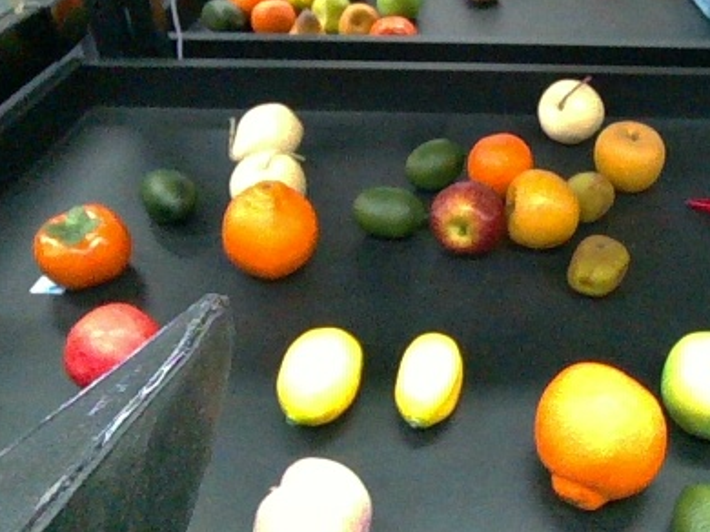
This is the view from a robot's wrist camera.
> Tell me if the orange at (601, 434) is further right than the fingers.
yes
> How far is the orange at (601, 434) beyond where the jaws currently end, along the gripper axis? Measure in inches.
10.5
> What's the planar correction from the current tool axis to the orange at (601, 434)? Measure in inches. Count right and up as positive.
[3.5, -13.7]
